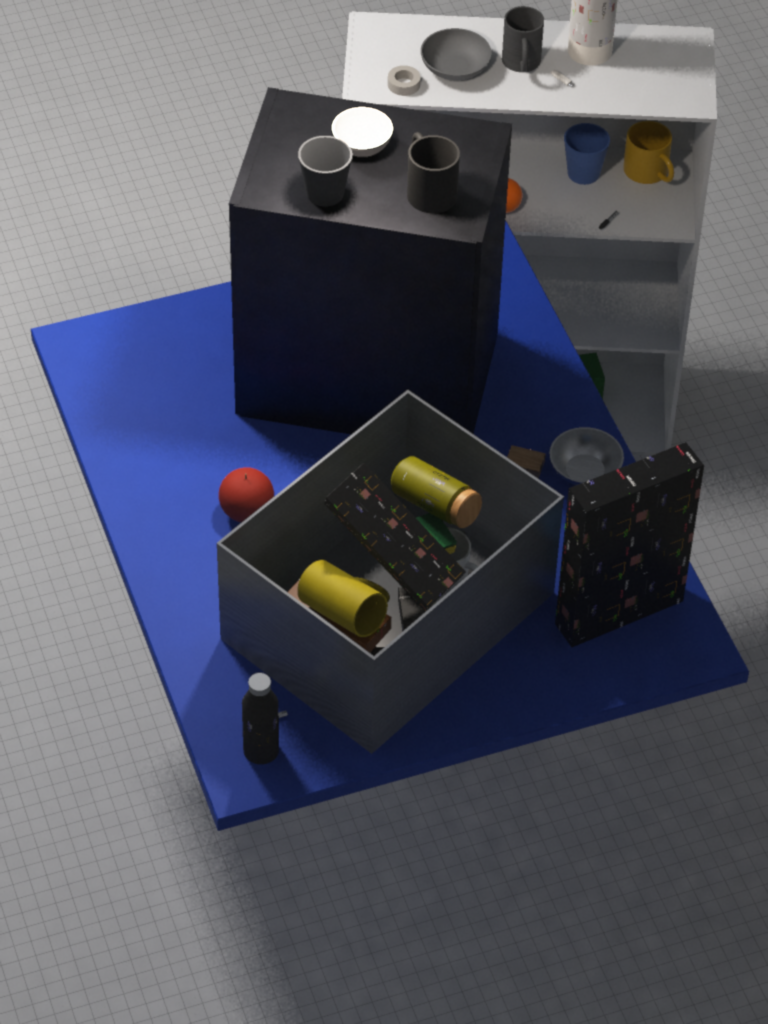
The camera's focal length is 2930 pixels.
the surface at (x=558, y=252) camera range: 18 feet
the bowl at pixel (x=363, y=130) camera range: 14 feet
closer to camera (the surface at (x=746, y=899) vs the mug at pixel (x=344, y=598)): the mug at pixel (x=344, y=598)
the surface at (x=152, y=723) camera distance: 17 feet
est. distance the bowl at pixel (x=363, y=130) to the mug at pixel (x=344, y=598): 2 feet
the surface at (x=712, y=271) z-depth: 19 feet
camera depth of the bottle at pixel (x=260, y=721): 13 feet
